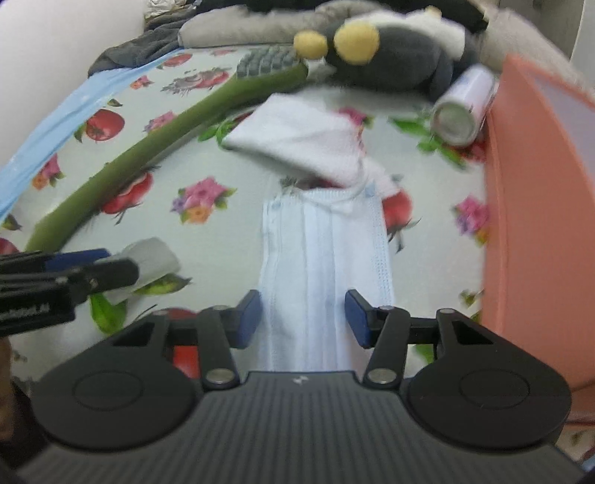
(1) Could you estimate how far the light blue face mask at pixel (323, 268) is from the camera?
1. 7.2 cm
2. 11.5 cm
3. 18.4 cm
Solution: 3
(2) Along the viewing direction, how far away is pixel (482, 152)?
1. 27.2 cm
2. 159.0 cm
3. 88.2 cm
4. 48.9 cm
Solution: 1
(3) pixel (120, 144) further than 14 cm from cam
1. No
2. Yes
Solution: 2
